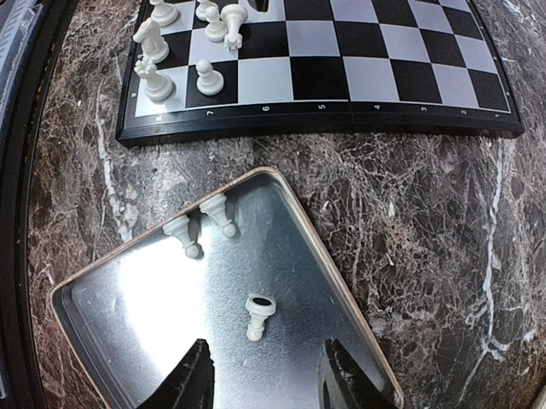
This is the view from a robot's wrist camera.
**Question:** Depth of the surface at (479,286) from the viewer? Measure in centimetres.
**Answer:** Relative to the camera, the surface at (479,286) sits at a depth of 15.2 cm.

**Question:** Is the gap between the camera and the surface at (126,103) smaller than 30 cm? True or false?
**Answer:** True

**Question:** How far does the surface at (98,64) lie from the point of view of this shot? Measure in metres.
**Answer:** In this image, the depth of the surface at (98,64) is roughly 0.189 m.

